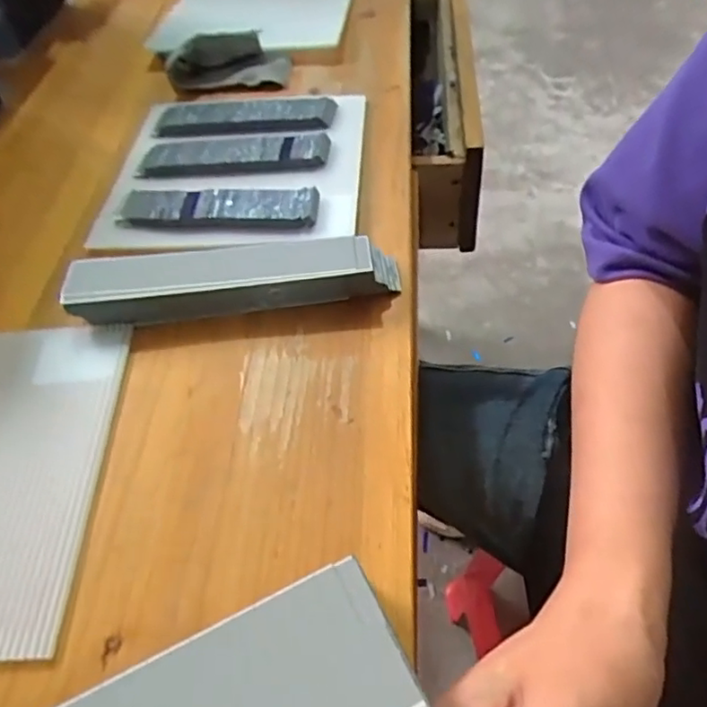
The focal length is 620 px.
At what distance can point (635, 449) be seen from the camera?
10.56 inches

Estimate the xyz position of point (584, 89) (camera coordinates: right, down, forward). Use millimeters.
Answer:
(678, -776, 1814)

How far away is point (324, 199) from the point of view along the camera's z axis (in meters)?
0.371

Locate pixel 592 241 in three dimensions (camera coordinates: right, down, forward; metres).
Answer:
(0.135, -0.063, 0.349)

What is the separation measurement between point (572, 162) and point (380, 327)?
1.551 m

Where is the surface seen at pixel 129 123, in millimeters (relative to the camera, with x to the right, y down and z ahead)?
(-162, -166, 446)

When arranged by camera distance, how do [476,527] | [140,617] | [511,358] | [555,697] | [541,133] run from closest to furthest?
[555,697] < [140,617] < [476,527] < [511,358] < [541,133]

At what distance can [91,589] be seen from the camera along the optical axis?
0.783 feet

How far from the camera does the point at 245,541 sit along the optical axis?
249 mm

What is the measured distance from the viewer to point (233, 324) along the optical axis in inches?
12.61

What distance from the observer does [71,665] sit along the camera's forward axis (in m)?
0.221

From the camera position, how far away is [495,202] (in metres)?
1.558

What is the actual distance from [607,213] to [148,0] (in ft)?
1.830

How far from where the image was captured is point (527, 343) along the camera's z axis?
130.8 centimetres

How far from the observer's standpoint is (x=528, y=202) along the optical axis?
5.152ft

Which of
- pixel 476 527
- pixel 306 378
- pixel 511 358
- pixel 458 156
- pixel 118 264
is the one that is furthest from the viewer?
pixel 511 358

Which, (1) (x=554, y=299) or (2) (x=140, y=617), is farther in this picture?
(1) (x=554, y=299)

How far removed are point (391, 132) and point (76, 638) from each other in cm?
35.2

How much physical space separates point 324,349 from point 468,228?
1.020 ft

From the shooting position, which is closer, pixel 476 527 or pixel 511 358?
pixel 476 527

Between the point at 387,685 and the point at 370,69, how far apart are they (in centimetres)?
41.9

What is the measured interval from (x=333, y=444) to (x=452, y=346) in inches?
41.43

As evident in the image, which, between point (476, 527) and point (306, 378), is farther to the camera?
point (476, 527)
